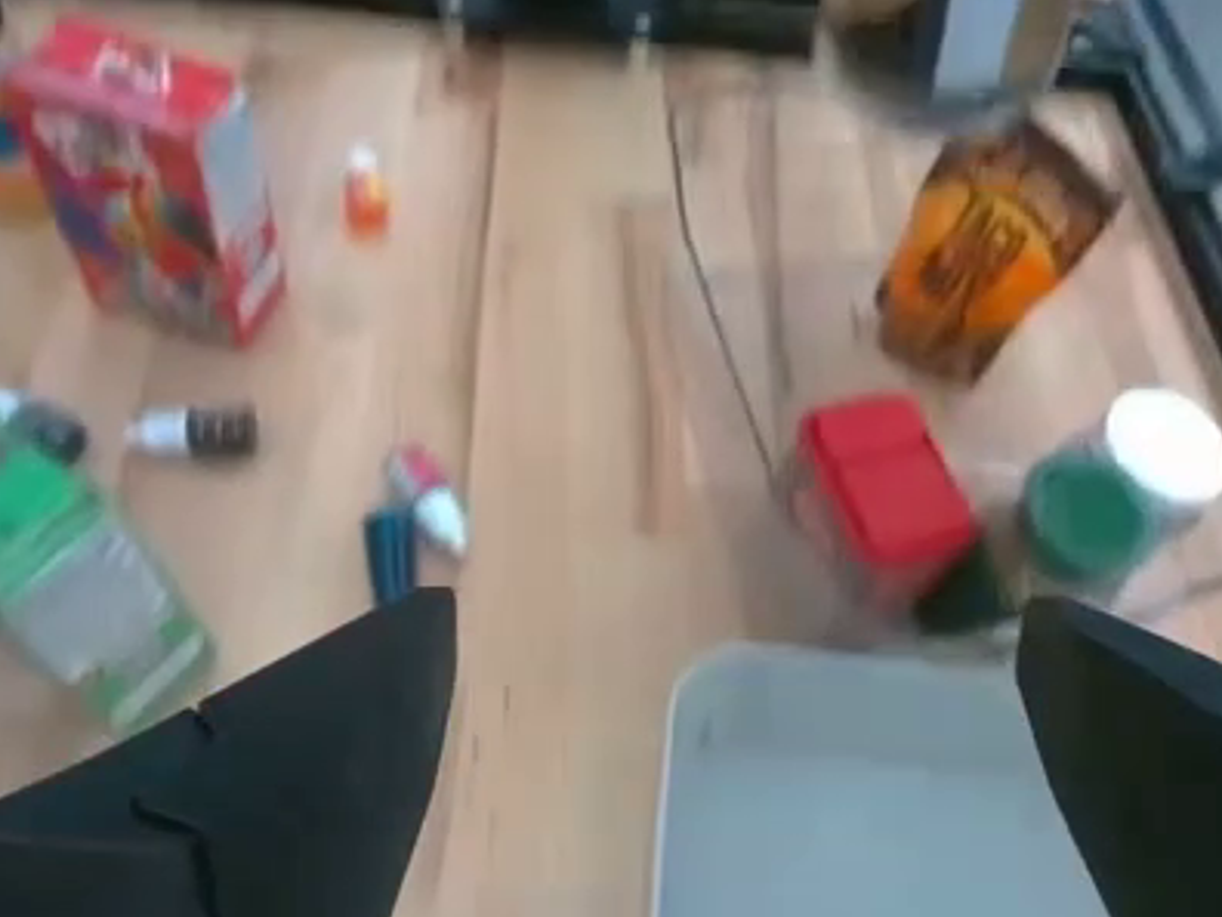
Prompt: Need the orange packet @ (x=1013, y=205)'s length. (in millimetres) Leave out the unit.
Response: 122

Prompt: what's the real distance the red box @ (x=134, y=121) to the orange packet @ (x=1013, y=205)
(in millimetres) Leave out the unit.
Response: 342

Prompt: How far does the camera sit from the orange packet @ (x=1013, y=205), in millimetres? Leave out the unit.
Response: 424

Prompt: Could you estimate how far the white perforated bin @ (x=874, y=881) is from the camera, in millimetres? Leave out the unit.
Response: 357

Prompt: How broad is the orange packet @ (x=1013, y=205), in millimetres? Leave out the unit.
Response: 71

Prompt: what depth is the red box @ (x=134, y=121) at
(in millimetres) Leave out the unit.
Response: 348

